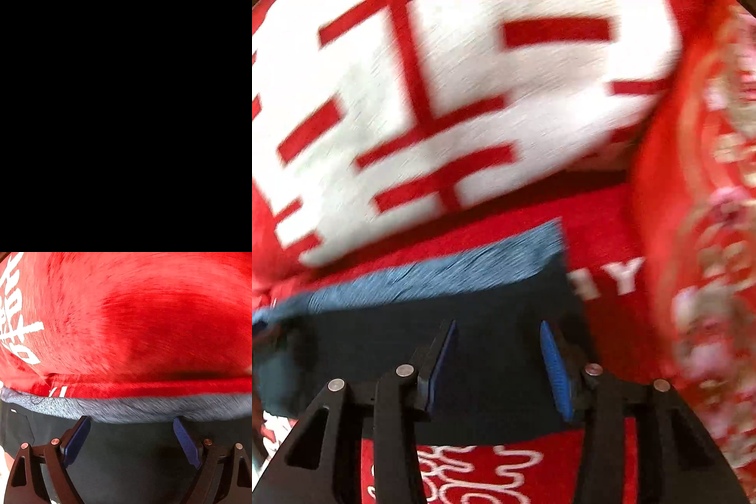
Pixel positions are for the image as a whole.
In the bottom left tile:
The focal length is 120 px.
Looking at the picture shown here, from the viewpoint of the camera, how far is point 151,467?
0.090 metres

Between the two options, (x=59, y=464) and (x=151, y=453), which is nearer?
(x=59, y=464)

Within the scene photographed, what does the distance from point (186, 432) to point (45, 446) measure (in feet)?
0.346

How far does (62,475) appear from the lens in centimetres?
4.0

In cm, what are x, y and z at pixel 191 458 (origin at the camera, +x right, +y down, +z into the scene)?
(4.4, 5.5, 5.9)

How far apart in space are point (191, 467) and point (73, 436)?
0.367ft

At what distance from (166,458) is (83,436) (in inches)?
3.19

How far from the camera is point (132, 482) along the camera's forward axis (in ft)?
0.279

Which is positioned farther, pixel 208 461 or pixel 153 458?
pixel 153 458

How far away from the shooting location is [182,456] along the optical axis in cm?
8.7

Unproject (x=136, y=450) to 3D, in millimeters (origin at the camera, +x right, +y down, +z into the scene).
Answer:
(10, 72, 103)

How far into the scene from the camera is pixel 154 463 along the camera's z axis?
0.300ft

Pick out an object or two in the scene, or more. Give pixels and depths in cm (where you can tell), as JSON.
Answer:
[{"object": "red blanket", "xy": [150, 320]}, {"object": "pants", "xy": [130, 455], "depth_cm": 10.2}]

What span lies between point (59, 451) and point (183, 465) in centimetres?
10.9

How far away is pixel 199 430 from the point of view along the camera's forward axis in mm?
94

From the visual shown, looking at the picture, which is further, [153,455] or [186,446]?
[153,455]

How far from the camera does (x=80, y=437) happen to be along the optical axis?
87mm

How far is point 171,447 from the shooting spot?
0.095m
